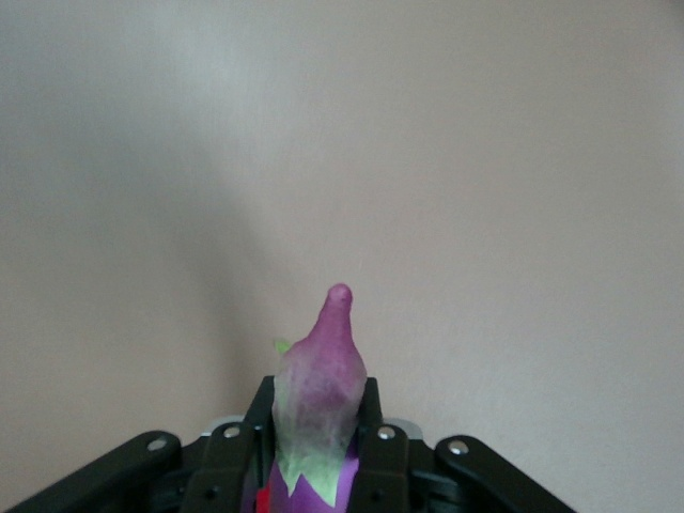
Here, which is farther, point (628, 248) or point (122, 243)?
point (628, 248)

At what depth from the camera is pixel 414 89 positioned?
0.32 metres

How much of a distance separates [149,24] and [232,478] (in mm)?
339

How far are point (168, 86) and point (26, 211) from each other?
0.14 metres

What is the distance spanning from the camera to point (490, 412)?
0.32 meters

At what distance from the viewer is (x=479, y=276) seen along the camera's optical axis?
320 mm

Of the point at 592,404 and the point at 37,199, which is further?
the point at 592,404

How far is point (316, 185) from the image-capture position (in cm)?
31.5

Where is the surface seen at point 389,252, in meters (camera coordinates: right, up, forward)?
(0.034, 0.006, 0.317)

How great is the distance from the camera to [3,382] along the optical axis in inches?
11.76

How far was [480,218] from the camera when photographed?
0.32 meters

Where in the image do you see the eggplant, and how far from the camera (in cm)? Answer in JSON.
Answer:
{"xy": [321, 405], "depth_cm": 12.8}

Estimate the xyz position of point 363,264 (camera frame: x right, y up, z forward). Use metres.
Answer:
(0.014, -0.003, 0.315)

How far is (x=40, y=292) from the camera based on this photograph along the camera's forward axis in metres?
0.30

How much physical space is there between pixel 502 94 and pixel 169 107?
257 mm

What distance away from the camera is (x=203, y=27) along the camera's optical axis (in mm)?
312

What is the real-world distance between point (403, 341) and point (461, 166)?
142mm
